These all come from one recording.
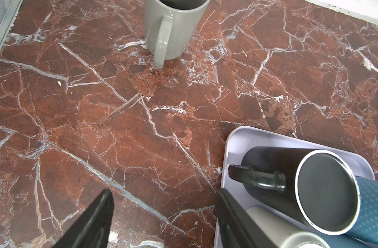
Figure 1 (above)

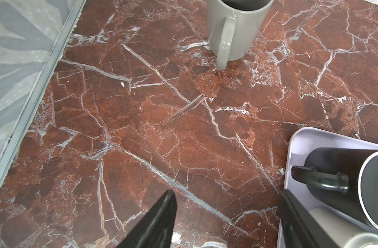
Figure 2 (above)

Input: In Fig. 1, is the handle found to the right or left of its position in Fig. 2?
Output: left
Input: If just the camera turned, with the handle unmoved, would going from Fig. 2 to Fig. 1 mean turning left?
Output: no
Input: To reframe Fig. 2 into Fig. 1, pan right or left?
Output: right
